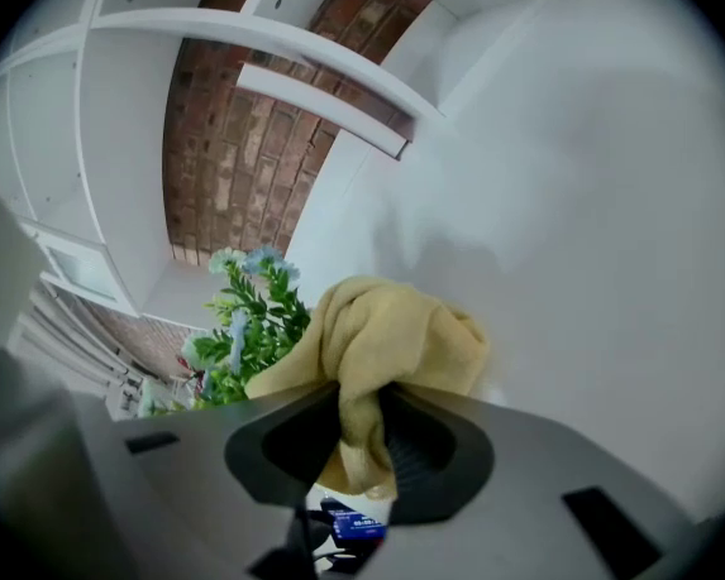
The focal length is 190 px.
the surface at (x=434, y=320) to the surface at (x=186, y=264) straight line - 33 in
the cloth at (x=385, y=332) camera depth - 4 in
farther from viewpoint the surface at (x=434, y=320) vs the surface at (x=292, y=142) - The surface at (x=292, y=142)
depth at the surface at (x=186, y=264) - 22 in
